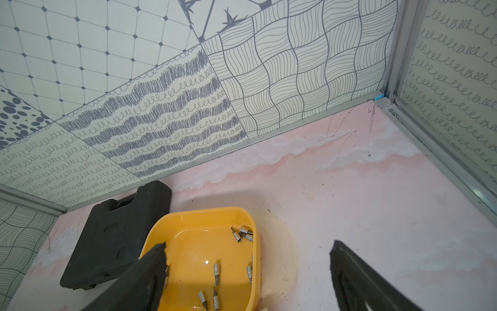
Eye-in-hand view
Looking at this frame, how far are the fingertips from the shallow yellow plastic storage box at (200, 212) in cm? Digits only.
28.3
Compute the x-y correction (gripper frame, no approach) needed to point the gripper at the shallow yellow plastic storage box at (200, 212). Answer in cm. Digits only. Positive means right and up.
[-9.5, -17.4]
